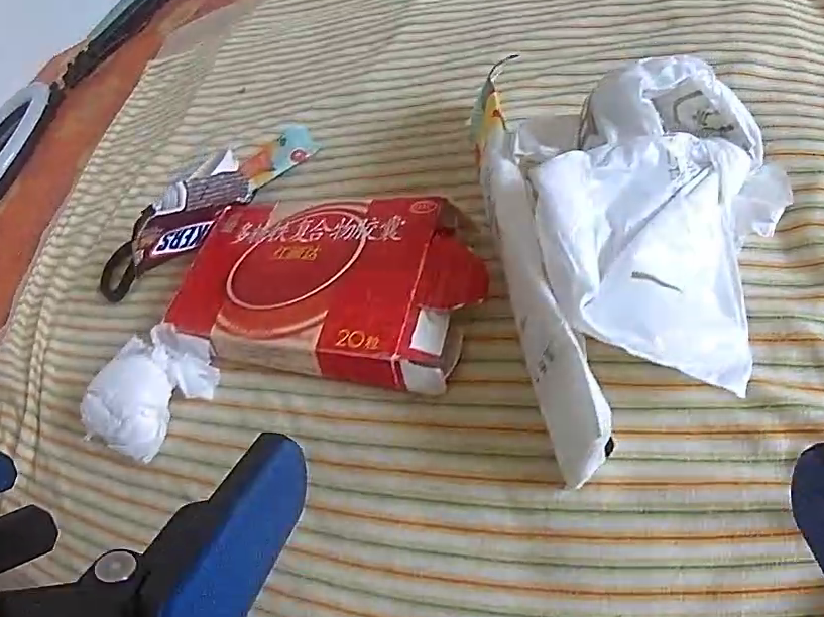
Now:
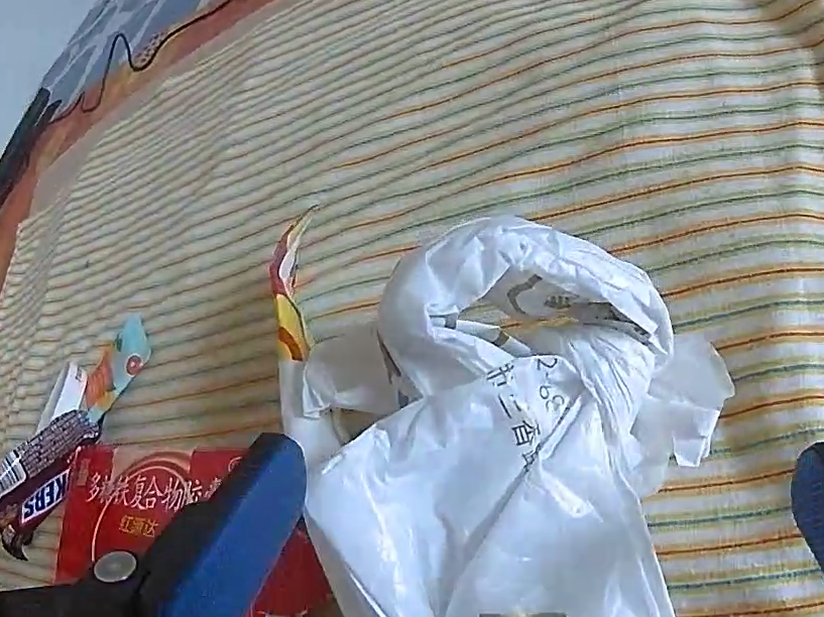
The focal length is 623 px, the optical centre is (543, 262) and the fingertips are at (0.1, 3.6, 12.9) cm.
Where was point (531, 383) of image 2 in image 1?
[683, 149]
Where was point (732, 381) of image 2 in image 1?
[790, 198]
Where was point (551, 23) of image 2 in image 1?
out of view
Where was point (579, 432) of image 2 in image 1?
[706, 186]
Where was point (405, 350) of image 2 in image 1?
[608, 111]
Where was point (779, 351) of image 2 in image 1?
[818, 197]
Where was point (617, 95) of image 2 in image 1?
[730, 44]
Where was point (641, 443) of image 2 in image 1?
[734, 216]
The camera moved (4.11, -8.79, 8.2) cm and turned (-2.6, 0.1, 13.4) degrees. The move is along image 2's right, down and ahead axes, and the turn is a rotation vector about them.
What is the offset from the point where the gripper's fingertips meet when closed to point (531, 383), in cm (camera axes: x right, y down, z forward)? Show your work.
Match in image 1: (683, 149)
Lens distortion: small
With the camera's turn undone = (683, 149) rotated by (2.6, -0.1, -13.4) degrees = (650, 90)
Parallax in y = 90 - 383 = -293 px
Pixels from centre = 90 - 262 = -172 px
Depth = (focal length * move down - pixels from centre * move ahead) / parallax = (623 * (-8.79) - (-172) * 8.2) / (-293) = (-5476.17 - (-1410.4)) / (-293) = -4065.77 / (-293) = 13.9 cm
Right of the camera = (x - centre x) * depth / focal length = (531 - 543) * 13.9 / 623 = -0.3 cm
Down from the camera = (y - centre y) * depth / focal length = (383 - 262) * 13.9 / 623 = 2.7 cm
From the fingertips = (right, down, depth) - fingertips = (-0.3, 2.7, 13.9) - (0.1, 3.6, 12.9) = (-0.4, -0.9, 1.0) cm
Is that point where the fingertips would close? maybe
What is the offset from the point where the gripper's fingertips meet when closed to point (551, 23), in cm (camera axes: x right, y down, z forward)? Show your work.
Match in image 1: out of view, so can't triangulate
Depth by eye ~ 24.8 cm
Right of the camera ~ 0.3 cm
Down from the camera ~ -10.0 cm
From the fingertips = (right, down, depth) - fingertips = (0.3, -10.0, 24.8) - (0.1, 3.6, 12.9) = (0.2, -13.6, 11.9) cm
Is that point where the fingertips would close? no
